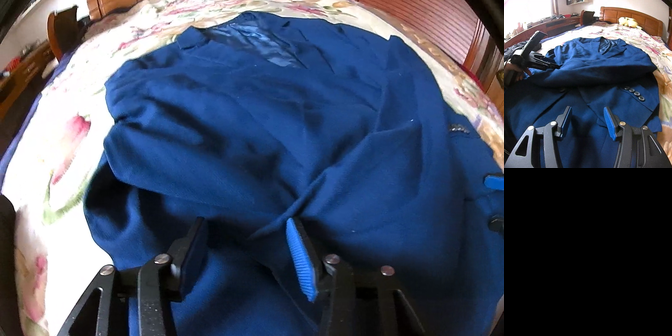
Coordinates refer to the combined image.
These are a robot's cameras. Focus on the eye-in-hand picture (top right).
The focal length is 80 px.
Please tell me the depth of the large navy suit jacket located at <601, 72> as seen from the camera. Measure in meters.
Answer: Depth: 0.166 m.
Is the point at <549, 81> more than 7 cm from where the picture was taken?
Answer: Yep.
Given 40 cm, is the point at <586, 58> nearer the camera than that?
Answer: Yep.
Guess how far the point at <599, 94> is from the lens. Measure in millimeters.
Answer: Roughly 155 mm from the viewpoint.
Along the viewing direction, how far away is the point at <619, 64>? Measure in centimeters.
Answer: Somewhere near 16.9 cm.
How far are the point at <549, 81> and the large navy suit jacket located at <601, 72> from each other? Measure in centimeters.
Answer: 11.5 cm or so.
